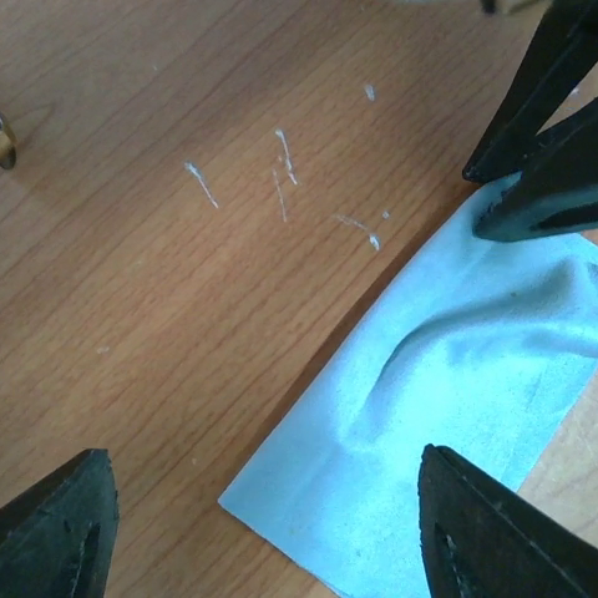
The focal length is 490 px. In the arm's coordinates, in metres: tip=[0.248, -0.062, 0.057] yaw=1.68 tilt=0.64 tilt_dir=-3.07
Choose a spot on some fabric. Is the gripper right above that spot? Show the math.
Fabric: at (479, 348)
Going straight down, the gripper lands at: (261, 453)
Gap right in the image ~ 0.065 m
Gap up in the image ~ 0.030 m
Image right, in the arm's axes = (cos(yaw), sin(yaw)) = (cos(1.68), sin(1.68)) = (-0.109, 0.994)
Image up, in the arm's axes = (-sin(yaw), cos(yaw)) = (-0.994, -0.109)
Move = gap right * image right + gap up * image up = 0.065 * (-0.109, 0.994) + 0.030 * (-0.994, -0.109) = (-0.037, 0.061) m
New position = tip + move = (0.248, -0.062) + (-0.037, 0.061) = (0.211, -0.001) m
Length of the move = sqrt((-0.037)**2 + 0.061**2) = 0.071 m
Lined up (within 0.02 m)? 0.071 >= 0.02, so no
